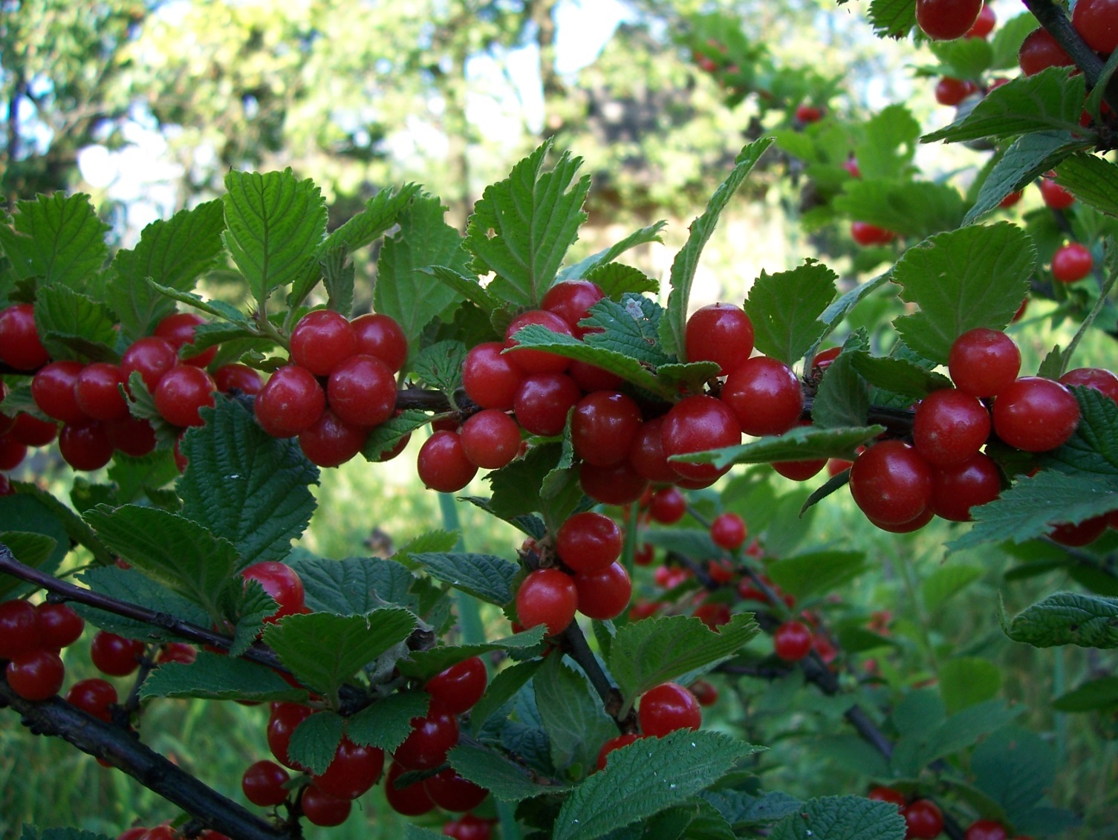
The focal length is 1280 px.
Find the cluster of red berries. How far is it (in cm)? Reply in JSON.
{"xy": [369, 762], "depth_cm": 21.8}
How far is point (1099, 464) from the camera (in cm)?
18.0
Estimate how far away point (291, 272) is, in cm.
21.1
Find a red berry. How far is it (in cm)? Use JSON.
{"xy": [891, 482], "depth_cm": 17.8}
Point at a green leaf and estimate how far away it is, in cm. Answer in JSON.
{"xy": [695, 247], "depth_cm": 17.6}
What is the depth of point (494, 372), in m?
0.19
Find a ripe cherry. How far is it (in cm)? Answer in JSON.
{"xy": [1035, 414], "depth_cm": 17.6}
